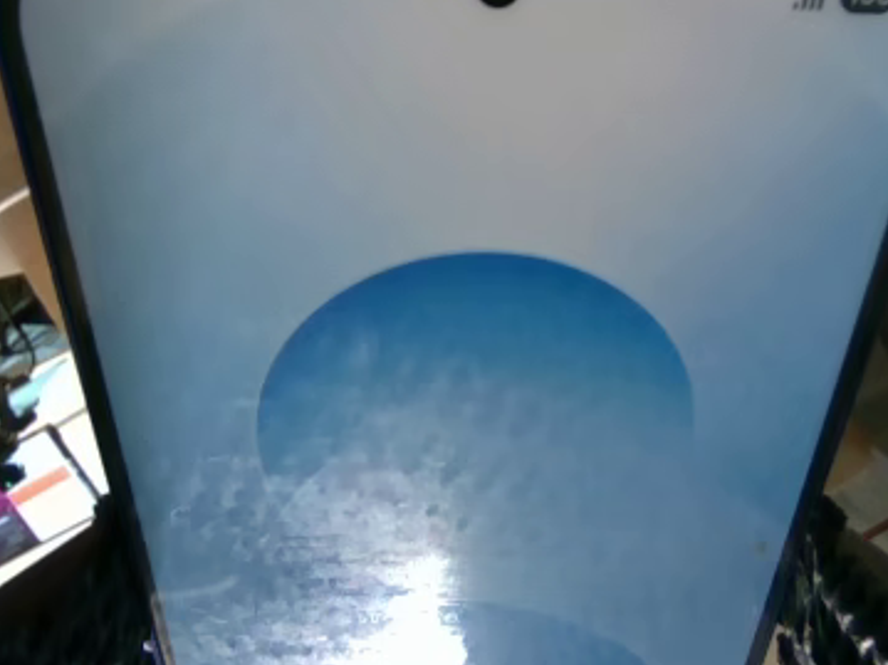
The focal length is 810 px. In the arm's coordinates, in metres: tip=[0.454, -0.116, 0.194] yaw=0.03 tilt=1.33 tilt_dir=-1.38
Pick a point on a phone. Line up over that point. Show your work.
Phone: pixel (476, 164)
Going straight down, the gripper lands at: (466, 559)
Error right in the image ≈ 0.027 m
Error up in the image ≈ 0.023 m
Image right, in the arm's axes = (cos(yaw), sin(yaw)) = (cos(0.03), sin(0.03)) = (1.000, 0.030)
Image up, in the arm's axes = (-sin(yaw), cos(yaw)) = (-0.030, 1.000)
Move = error right · image right + error up · image up = 0.027 · (1.000, 0.030) + 0.023 · (-0.030, 1.000) = (0.026, 0.024) m
Goal = tip + move = (0.454, -0.116) + (0.026, 0.024) = (0.480, -0.092) m
Distance to move = √(0.026² + 0.024²) = 0.035 m
Lined up before moving (within 0.02 m)? 0.035 ≥ 0.02, so no
